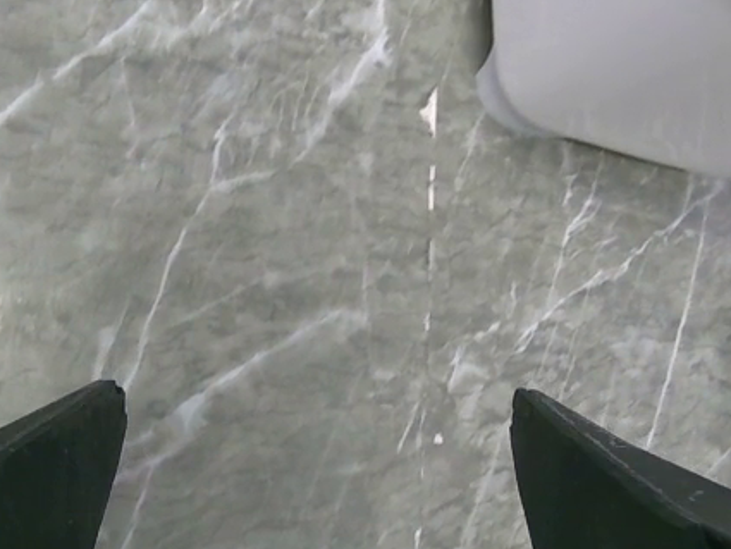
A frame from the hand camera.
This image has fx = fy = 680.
which one is more distant the point at x=484, y=456 or the point at x=128, y=260
Use a full sentence. -> Of the pair the point at x=484, y=456 and the point at x=128, y=260, the one farther out is the point at x=484, y=456.
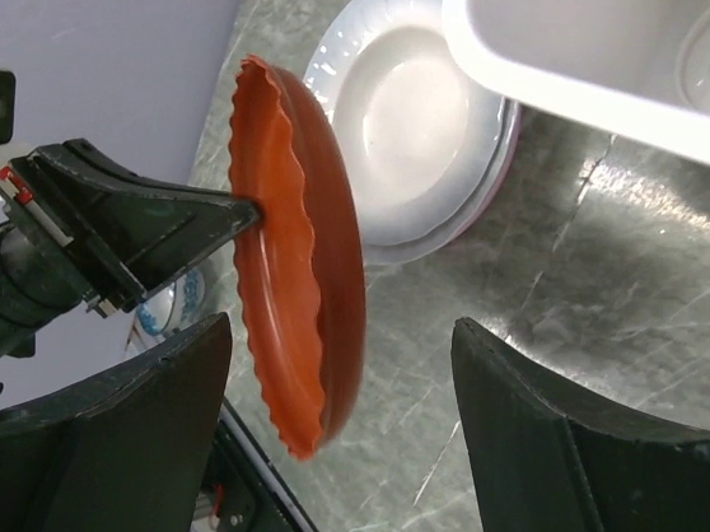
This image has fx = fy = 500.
which one is more distant the point at x=578, y=154 or the point at x=690, y=411
Use a full sentence. -> Of the pair the point at x=578, y=154 and the point at x=690, y=411, the one farther out is the point at x=578, y=154.
